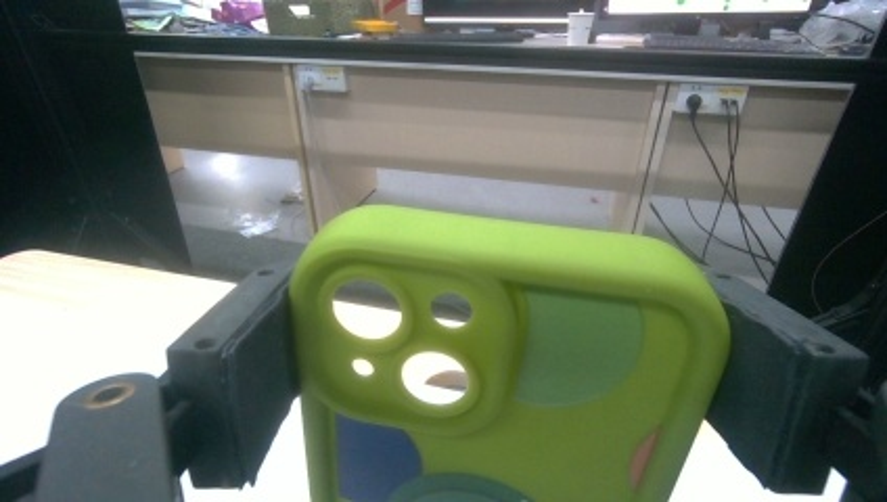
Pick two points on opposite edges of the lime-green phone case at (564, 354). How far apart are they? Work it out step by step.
Physical size ≈ 7.8 cm
Edges: (296, 354), (726, 354)
Size in the image = 726 - 296 = 430 px
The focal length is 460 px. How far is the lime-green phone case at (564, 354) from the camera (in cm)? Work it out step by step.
Distance from the camera = focal length × physical size / size in the image = 460 × 7.8 / 430 = 8.3 cm
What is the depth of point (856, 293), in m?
1.080
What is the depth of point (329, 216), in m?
1.865
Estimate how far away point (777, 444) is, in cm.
7.1
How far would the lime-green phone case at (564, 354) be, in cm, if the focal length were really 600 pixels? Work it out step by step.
Distance from the camera = focal length × physical size / size in the image = 600 × 7.8 / 430 = 10.9 cm
